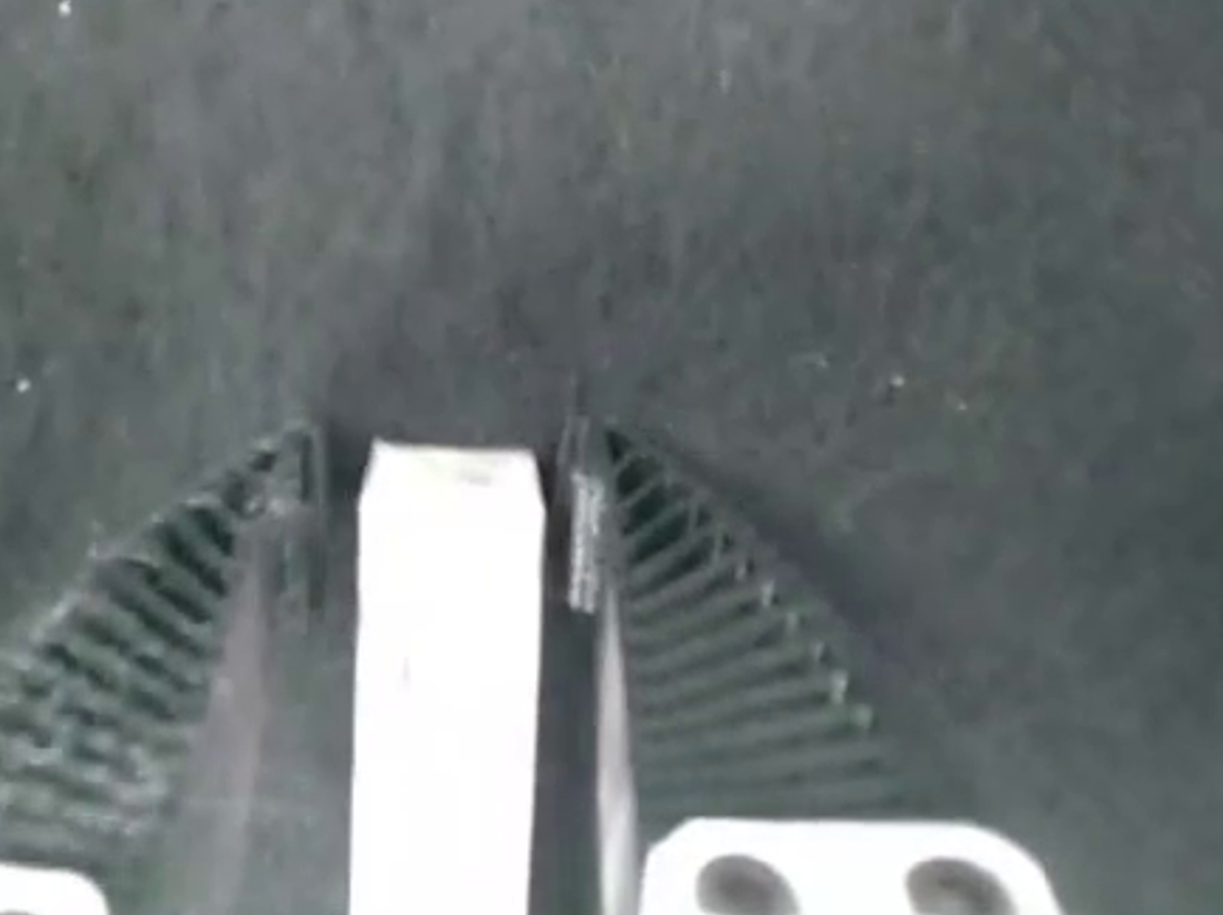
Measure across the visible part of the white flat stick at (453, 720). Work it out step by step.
Actual span ≈ 1.7 cm
Edges: (355, 718), (539, 723)
Span in the image = √((539 − 355)² + (723 − 718)²) = 184 px
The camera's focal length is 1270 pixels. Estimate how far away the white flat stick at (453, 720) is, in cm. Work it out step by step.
Distance = focal length × actual span / span in the image = 1270 × 1.7 / 184 = 11.7 cm
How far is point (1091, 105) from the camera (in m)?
0.118
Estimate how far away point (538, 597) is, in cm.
11.8
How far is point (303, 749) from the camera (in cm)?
13.4
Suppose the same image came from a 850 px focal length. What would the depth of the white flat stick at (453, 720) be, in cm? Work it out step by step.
Distance = focal length × actual span / span in the image = 850 × 1.7 / 184 = 7.9 cm
